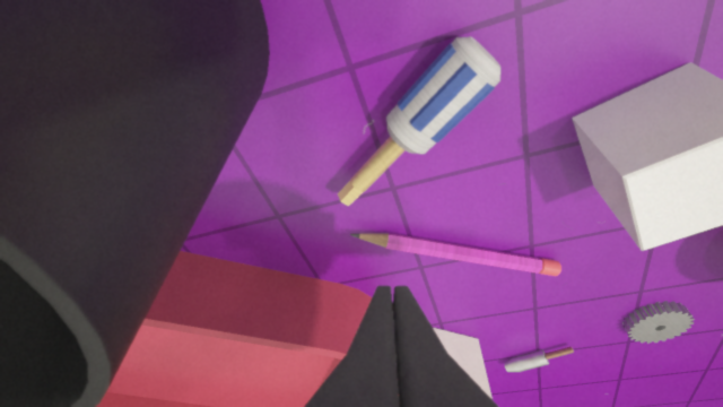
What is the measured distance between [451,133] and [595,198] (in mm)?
78

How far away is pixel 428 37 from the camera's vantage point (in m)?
0.127

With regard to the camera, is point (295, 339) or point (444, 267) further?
point (444, 267)

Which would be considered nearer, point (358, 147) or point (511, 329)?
point (358, 147)

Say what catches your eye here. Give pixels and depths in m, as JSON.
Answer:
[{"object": "plug", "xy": [533, 360], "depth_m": 0.255}, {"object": "pencil", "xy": [463, 253], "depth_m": 0.187}, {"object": "gear", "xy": [658, 321], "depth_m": 0.222}, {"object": "screwdriver", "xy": [430, 109], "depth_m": 0.122}, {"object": "cube", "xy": [660, 155], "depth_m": 0.113}, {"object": "tray", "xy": [243, 317], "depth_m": 0.183}]

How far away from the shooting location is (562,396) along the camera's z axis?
0.307m

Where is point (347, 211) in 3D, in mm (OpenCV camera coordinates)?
(-7, 4, 180)

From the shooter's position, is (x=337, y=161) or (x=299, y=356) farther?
(x=299, y=356)

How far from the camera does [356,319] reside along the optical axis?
0.203m

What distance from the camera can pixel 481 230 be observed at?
0.186 m

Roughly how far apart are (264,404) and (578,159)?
1.002 ft

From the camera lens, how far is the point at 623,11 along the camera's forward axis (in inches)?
4.76

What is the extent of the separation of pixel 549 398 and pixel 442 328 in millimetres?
146

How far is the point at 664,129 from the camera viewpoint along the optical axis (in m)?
0.118

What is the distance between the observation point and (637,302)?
222 millimetres

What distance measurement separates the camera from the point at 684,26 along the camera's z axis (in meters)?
0.123

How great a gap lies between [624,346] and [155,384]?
35.0cm

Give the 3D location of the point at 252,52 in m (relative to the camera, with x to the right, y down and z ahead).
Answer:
(-0.032, -0.044, 0.110)
